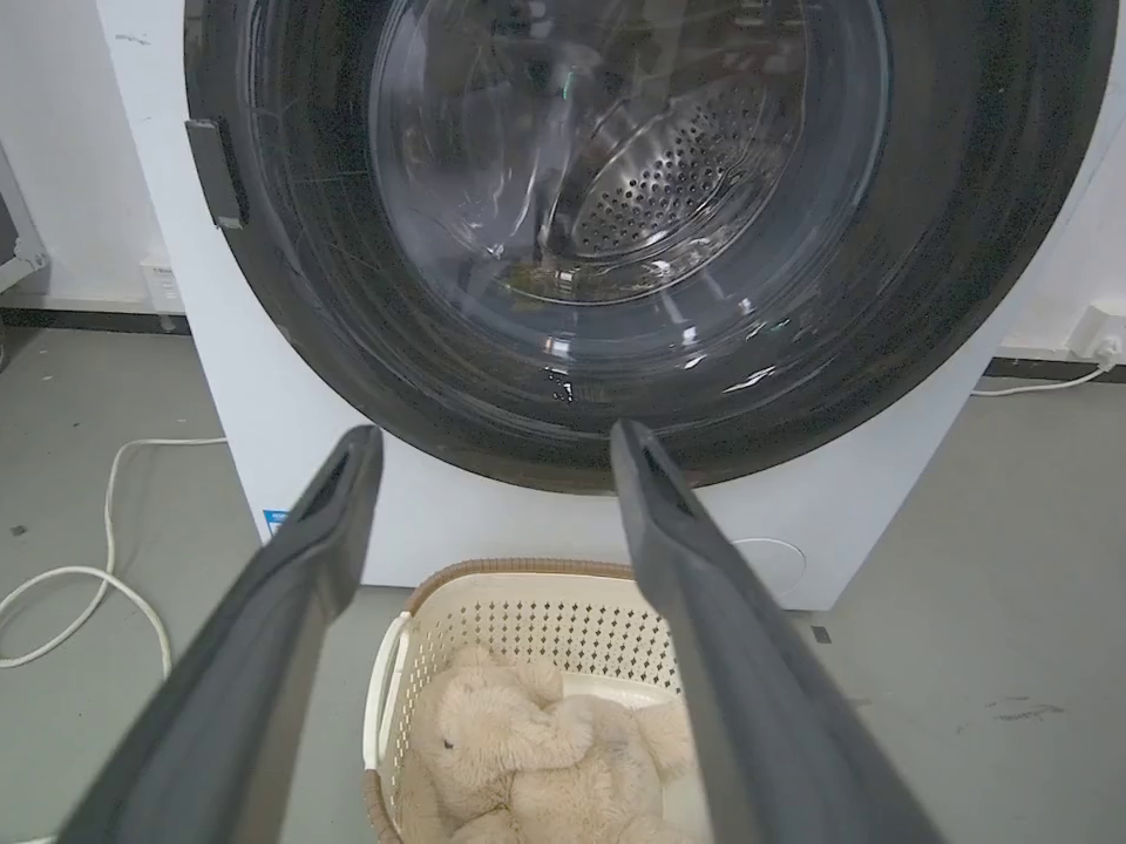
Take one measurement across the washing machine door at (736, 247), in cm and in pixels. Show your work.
True span: about 47.1 cm
Endpoints: (231, 247), (1037, 247)
Span in pixels = 1037 - 231 = 806 px
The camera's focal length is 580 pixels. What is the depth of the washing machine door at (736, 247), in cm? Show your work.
Distance = focal length * true span / span in pixels = 580 * 47.1 / 806 = 33.9 cm
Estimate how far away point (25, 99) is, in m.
0.84
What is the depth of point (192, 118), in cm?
30.8
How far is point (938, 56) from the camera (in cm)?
28.6
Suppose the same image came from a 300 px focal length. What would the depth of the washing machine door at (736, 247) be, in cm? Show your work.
Distance = focal length * true span / span in pixels = 300 * 47.1 / 806 = 17.5 cm
